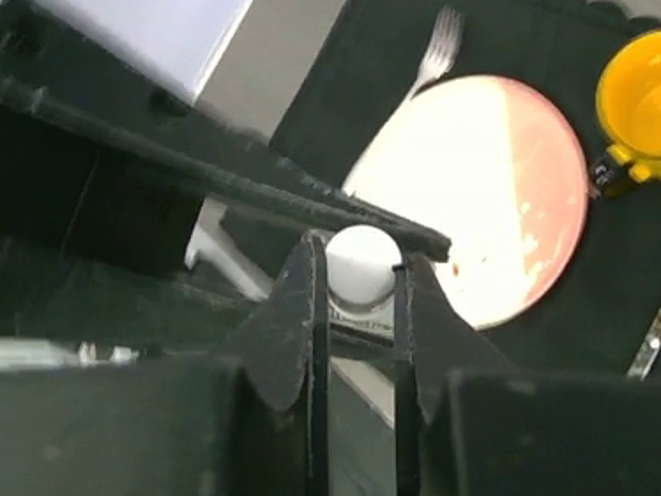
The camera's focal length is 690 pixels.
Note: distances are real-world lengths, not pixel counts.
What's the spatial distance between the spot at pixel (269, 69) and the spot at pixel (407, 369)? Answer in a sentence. The real-world distance between the spot at pixel (269, 69) and the spot at pixel (407, 369) is approximately 692 mm.
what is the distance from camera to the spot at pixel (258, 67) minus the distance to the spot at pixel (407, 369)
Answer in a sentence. Along the optical axis, the spot at pixel (258, 67) is offset behind the spot at pixel (407, 369) by 668 mm.
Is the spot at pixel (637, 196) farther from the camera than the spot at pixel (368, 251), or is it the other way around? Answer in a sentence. From the camera's viewpoint, the farther of the spot at pixel (637, 196) and the spot at pixel (368, 251) is the spot at pixel (637, 196).
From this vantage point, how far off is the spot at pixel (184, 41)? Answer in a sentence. The depth of the spot at pixel (184, 41) is 813 mm.
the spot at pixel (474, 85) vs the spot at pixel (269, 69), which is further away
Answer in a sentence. Measured from the camera, the farther of the spot at pixel (474, 85) and the spot at pixel (269, 69) is the spot at pixel (269, 69).
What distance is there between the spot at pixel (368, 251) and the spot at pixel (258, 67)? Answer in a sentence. Going straight from the spot at pixel (368, 251) to the spot at pixel (258, 67) covers 649 mm.
